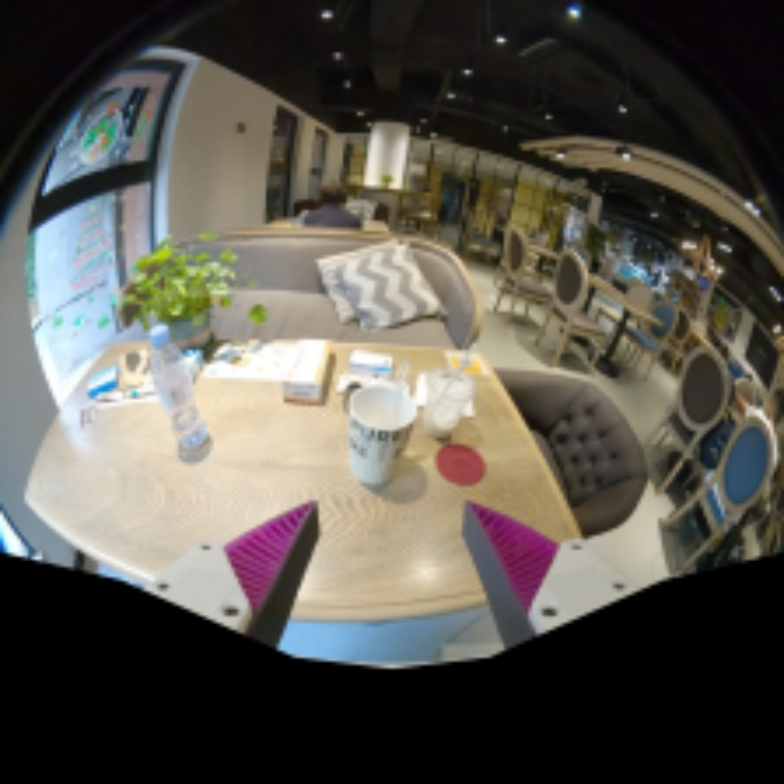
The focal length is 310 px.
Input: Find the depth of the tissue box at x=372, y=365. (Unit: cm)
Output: 66.8 centimetres.
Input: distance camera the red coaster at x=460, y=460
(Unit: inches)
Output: It's roughly 20.3 inches from the lens.
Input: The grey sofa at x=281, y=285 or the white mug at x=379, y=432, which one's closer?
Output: The white mug, by the look of it.
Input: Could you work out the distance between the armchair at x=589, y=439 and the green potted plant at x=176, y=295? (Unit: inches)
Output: Approximately 46.6 inches.
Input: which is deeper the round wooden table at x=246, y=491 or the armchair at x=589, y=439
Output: The armchair is further away.
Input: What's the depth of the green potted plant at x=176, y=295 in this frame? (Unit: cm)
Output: 50.5 centimetres, roughly.
